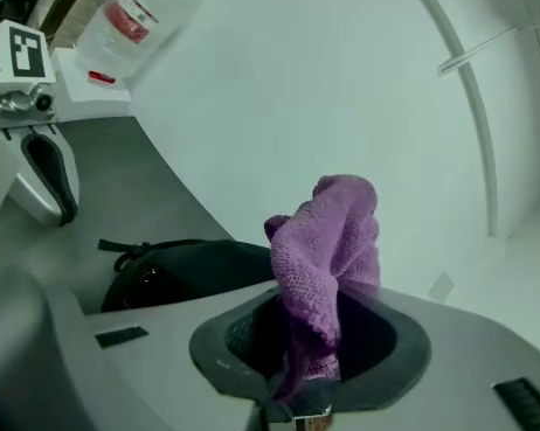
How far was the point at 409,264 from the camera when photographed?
85.4cm

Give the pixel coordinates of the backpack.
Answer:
[174,268]

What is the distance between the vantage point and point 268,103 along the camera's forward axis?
58.1 cm

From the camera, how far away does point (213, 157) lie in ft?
2.324

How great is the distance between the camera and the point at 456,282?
2.643 ft

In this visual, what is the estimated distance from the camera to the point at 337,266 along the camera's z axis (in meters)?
0.092

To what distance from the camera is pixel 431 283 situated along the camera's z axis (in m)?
0.923

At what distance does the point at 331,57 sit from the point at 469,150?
834 mm

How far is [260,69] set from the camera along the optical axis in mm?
525

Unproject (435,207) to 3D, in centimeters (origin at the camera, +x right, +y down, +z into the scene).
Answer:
(85.0, -2.0, 66.6)

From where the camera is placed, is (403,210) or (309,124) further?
(403,210)

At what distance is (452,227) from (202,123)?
1.424 meters

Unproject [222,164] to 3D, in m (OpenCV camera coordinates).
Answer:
(-0.200, -0.207, 0.717)

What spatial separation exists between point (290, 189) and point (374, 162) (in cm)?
37.7

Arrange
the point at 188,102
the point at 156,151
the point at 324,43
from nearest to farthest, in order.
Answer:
the point at 324,43, the point at 188,102, the point at 156,151

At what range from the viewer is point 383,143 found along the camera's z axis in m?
0.576

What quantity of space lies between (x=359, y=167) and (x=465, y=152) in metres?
0.621
